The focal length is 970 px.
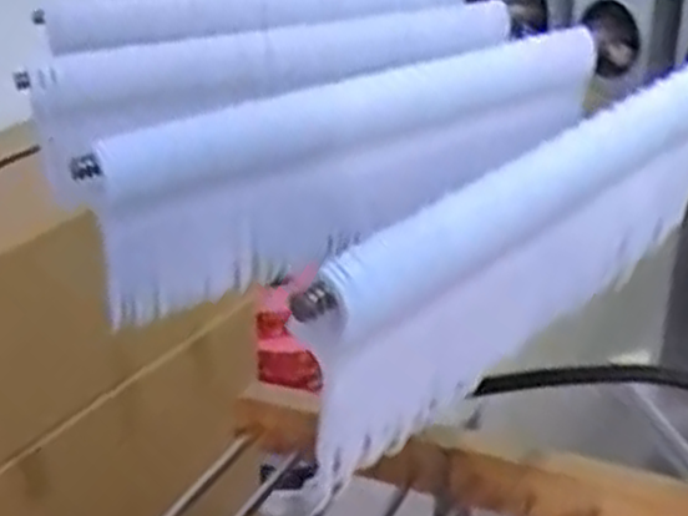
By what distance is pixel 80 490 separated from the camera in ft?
4.507

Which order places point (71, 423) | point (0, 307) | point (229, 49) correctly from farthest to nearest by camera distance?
point (71, 423), point (0, 307), point (229, 49)

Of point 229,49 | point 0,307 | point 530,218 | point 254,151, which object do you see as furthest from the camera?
point 0,307

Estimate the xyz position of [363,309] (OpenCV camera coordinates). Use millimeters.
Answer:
(4, 12, 224)

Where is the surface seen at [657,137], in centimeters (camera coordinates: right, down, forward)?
(10.2, -3.9, 32.2)

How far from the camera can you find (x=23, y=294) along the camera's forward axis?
116.4cm

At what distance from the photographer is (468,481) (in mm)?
448

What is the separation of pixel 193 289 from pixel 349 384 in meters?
0.112

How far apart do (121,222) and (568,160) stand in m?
0.138

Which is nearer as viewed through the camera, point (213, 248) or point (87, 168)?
point (87, 168)

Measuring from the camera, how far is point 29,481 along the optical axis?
133.0 cm

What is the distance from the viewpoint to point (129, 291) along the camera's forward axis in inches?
12.58

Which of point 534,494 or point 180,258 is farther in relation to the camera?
point 534,494

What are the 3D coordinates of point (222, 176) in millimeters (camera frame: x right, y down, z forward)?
(-40, -27, 314)

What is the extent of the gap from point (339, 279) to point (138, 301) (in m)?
0.126

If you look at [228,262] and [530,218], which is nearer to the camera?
[530,218]

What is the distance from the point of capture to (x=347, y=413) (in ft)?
0.792

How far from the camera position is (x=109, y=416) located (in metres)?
1.367

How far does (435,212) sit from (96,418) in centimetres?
119.9

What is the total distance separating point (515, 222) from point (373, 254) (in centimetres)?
5.9

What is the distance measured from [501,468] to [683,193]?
0.499 ft

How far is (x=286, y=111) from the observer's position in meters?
0.322

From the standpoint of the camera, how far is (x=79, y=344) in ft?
4.222
